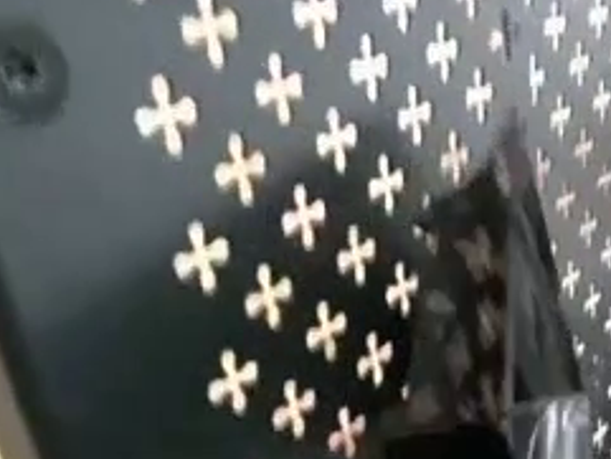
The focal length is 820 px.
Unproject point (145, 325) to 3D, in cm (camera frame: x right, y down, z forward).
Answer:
(-1.7, 1.1, 9.5)

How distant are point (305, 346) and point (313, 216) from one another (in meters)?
0.017

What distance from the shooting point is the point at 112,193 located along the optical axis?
3.58 inches

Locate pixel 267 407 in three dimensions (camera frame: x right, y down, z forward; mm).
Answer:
(-5, 23, 107)

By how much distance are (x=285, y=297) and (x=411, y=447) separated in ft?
0.086

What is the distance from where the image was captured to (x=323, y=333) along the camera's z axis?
112mm

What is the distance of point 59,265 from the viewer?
88 mm

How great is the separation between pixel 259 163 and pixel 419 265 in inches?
1.32

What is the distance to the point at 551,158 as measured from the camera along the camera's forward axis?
147mm

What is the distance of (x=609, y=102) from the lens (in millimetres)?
160

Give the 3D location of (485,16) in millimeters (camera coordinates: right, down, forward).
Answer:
(28, -33, 130)

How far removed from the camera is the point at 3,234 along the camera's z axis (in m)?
0.084

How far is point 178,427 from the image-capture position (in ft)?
0.323

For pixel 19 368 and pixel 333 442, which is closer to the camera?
pixel 19 368

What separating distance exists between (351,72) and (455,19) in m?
0.024

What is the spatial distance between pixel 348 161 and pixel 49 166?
40mm

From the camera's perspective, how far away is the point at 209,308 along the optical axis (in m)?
0.100

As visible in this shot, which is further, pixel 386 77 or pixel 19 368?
pixel 386 77

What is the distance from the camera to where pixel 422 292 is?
0.394 feet

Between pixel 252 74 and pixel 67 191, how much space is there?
0.026 metres
